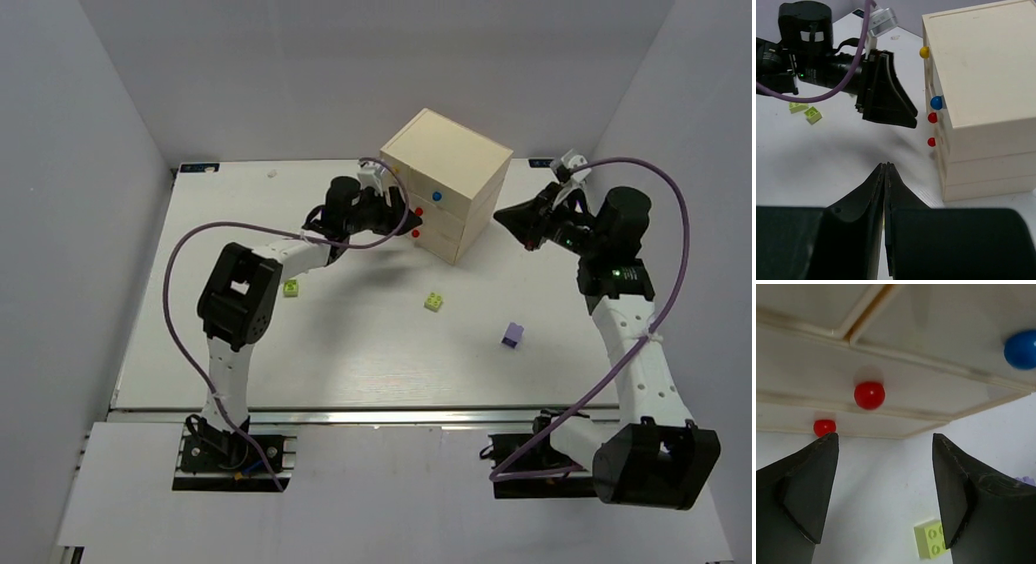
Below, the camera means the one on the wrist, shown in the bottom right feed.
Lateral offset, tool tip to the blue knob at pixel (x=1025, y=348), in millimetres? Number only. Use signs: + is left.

-63

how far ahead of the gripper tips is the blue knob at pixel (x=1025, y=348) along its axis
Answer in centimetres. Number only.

1.0

